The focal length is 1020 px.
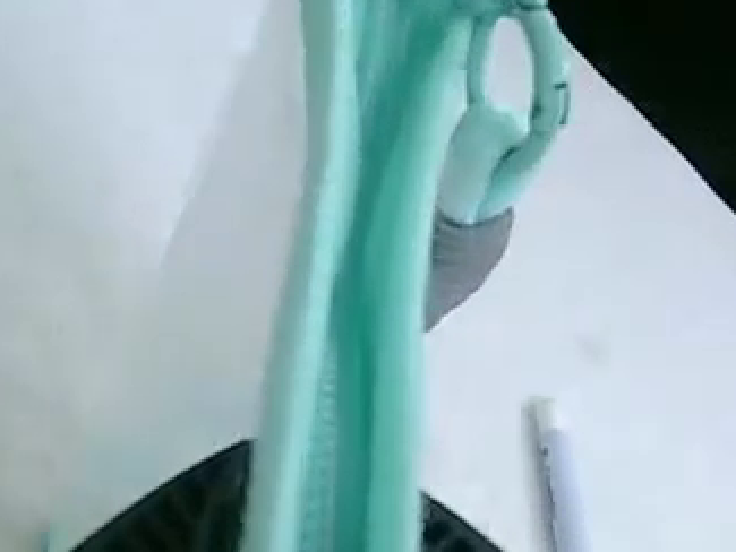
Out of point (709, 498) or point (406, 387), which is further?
point (709, 498)

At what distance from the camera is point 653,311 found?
0.360 metres

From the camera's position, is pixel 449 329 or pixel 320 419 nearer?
pixel 320 419

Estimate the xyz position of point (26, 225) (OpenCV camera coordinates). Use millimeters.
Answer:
(-94, -14, 282)

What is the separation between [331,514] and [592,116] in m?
0.292

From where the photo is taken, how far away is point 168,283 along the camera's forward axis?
0.958 ft

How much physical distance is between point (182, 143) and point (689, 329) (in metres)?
0.188

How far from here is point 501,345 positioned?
1.083ft

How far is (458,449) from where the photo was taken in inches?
12.23

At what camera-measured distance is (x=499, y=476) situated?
313mm

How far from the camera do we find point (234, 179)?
0.312 m

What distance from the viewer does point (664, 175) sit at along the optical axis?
1.261 ft

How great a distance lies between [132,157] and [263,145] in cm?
4.1

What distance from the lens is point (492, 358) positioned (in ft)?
1.073

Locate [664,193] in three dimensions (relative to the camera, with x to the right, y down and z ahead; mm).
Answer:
(110, -30, 381)

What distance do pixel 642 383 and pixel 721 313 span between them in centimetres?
4.9

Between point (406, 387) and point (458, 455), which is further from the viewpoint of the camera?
point (458, 455)

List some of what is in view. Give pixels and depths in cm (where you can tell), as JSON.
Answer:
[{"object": "see-through pouch", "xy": [354, 295]}, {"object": "grey pen", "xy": [562, 489], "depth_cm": 31.6}]
